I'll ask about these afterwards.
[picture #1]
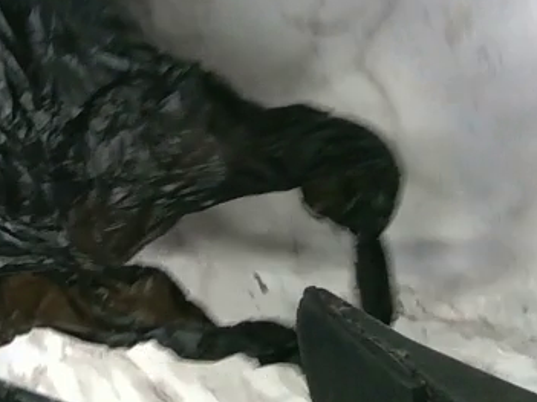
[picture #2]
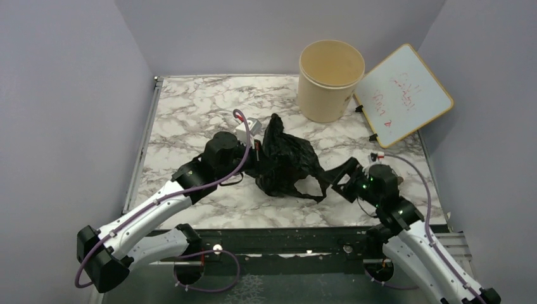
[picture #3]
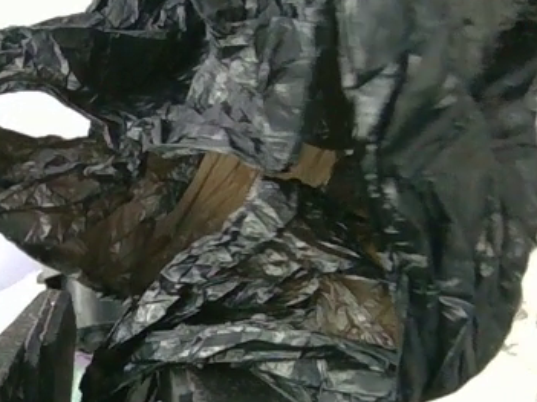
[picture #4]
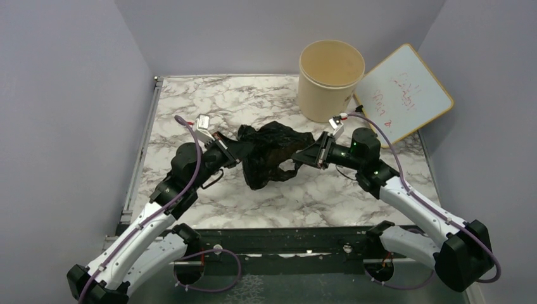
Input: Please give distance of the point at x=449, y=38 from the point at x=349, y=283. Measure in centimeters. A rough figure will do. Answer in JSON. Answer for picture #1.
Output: {"answer_cm": 10}
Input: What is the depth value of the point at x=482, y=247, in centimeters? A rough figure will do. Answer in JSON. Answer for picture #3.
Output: {"answer_cm": 13}
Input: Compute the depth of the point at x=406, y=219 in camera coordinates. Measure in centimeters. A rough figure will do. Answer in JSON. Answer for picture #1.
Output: {"answer_cm": 24}
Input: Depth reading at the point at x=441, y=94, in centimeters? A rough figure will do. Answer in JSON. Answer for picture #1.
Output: {"answer_cm": 23}
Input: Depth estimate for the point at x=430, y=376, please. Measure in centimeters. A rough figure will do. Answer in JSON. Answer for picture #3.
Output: {"answer_cm": 13}
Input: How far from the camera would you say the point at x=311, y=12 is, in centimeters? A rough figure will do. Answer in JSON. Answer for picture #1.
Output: {"answer_cm": 26}
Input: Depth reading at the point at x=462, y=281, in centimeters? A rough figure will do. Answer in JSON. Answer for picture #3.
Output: {"answer_cm": 13}
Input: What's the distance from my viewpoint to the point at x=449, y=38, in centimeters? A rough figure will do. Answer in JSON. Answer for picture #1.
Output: {"answer_cm": 22}
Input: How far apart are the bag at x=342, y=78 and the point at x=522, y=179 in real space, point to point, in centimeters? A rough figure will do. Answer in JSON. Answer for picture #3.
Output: {"answer_cm": 4}
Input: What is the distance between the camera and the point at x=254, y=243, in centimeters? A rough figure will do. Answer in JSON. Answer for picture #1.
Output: {"answer_cm": 30}
